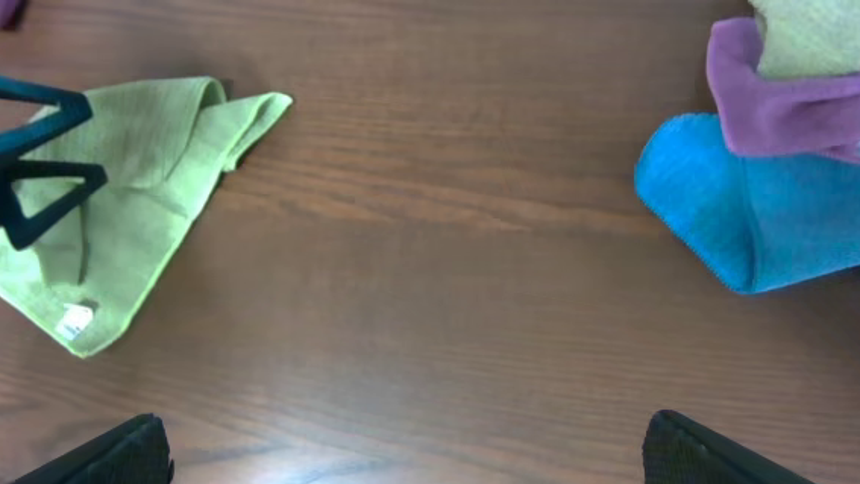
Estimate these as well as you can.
| fingertip plane to the small white tag at (78, 317) | 294 millimetres |
| TCP to the purple cloth at (822, 114) along tool axis | 256 millimetres |
| TCP lateral offset to the purple cloth at (822, 114) | right 270 millimetres |
